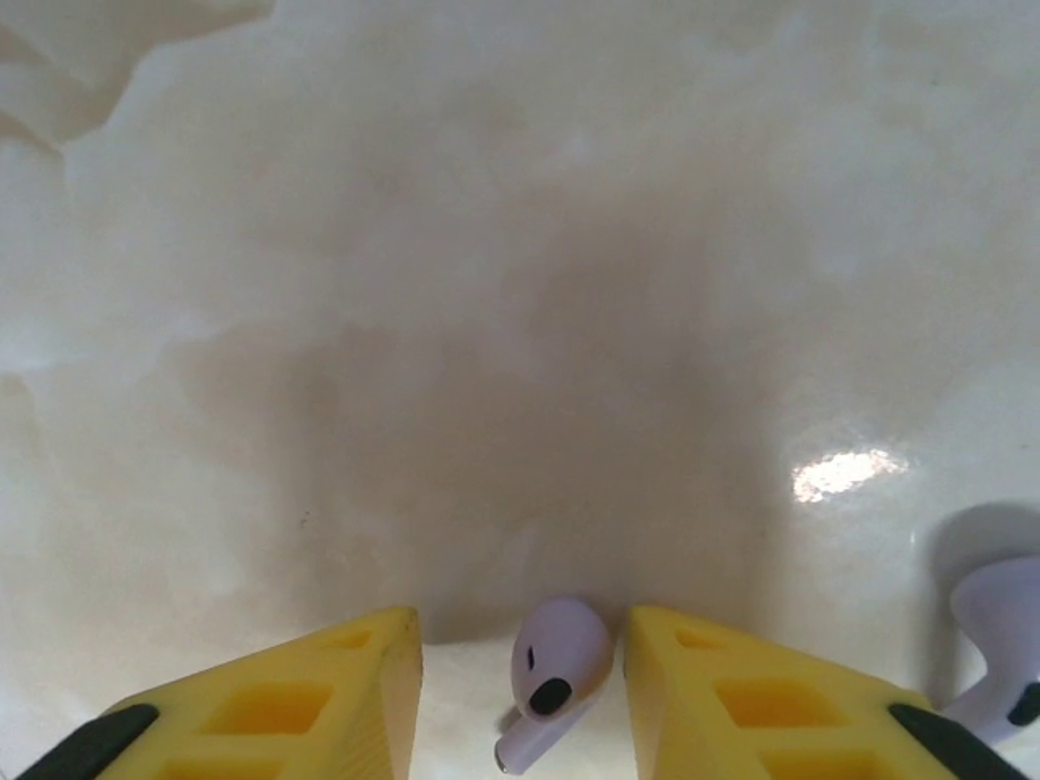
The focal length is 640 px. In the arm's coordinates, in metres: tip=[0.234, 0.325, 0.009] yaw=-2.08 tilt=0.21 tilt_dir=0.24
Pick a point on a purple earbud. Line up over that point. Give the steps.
Purple earbud: at (561, 650)
Where the gripper would land: (524, 638)
Gap right in the image: about 0.006 m
Gap up in the image: about 0.004 m
Image right, in the arm's axes = (cos(yaw), sin(yaw)) = (cos(-2.08), sin(-2.08)) = (-0.487, -0.873)
Image up, in the arm's axes = (-sin(yaw), cos(yaw)) = (0.873, -0.487)
Move = gap right * image right + gap up * image up = 0.006 * (-0.487, -0.873) + 0.004 * (0.873, -0.487) = (0.001, -0.007) m
Target = tip + move = (0.234, 0.325) + (0.001, -0.007) = (0.235, 0.318) m
Length of the move = sqrt(0.001^2 + (-0.007)^2) = 0.007 m
Lined up before the move (within 0.02 m)? 0.007 < 0.02, so yes
